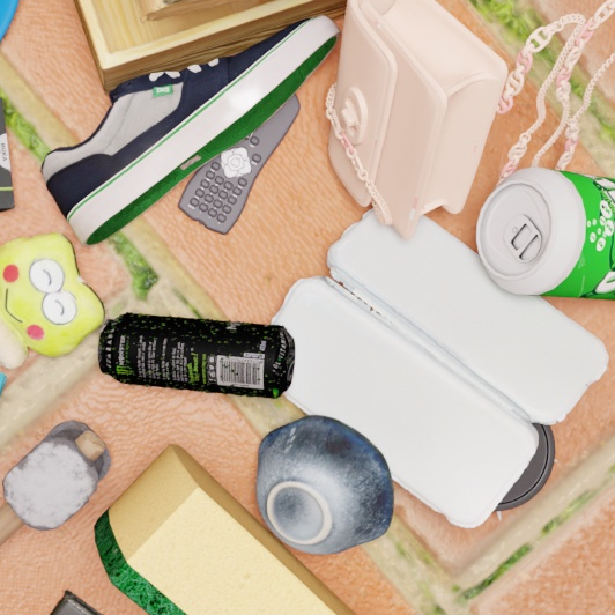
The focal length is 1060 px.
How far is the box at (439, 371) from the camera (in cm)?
75.8
